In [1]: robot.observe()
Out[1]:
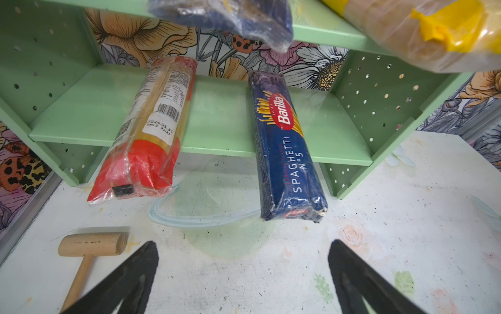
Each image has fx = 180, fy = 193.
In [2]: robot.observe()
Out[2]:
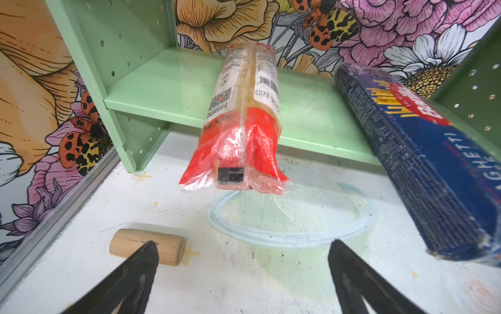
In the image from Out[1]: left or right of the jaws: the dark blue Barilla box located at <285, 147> right
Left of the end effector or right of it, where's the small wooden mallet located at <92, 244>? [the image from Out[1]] left
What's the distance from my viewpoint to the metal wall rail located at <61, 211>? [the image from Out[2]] about 24.7 centimetres
